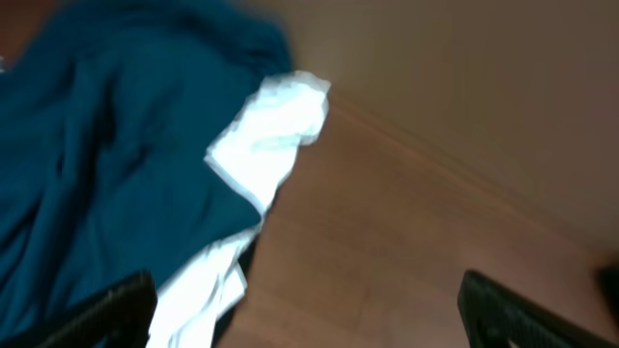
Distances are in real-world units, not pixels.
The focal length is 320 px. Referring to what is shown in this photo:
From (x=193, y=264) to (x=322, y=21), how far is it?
0.359m

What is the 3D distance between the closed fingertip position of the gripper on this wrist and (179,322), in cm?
22.2

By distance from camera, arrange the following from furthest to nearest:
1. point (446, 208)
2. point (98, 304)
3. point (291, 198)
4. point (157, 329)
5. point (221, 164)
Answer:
point (446, 208) > point (291, 198) > point (221, 164) > point (157, 329) > point (98, 304)

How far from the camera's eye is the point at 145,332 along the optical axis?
89mm

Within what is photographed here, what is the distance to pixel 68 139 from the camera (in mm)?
275

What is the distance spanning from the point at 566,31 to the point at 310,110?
0.322 m

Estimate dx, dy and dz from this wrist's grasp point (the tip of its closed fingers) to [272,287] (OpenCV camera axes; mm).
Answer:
(-39, 86, 238)

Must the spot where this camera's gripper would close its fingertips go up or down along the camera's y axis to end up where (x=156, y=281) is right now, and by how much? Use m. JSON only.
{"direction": "down", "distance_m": 0.058}

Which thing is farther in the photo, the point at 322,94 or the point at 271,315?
the point at 322,94

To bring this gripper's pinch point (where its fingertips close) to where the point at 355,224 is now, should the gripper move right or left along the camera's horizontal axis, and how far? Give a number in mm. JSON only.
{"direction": "right", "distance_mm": 60}

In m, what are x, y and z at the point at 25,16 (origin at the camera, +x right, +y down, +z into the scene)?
(-0.362, -0.202, 0.397)

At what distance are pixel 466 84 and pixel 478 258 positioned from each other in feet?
0.831

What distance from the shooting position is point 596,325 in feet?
1.561

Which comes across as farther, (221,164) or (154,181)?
(221,164)

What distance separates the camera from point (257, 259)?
13.51 inches

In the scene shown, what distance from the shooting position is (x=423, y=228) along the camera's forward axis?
17.79 inches

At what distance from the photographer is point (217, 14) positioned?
0.434 m

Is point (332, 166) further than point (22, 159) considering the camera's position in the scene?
Yes

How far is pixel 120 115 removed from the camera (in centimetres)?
33.2

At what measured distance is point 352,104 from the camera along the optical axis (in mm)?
536

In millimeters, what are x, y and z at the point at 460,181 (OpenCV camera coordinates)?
(259, 10, 537)

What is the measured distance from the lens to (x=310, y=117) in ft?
1.562

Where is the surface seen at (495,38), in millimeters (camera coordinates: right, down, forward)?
(226, -167, 379)

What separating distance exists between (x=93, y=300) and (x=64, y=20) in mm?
469

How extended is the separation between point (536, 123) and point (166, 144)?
1.618 feet

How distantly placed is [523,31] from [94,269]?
509 mm

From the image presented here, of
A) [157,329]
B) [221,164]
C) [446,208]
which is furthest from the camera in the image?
[446,208]
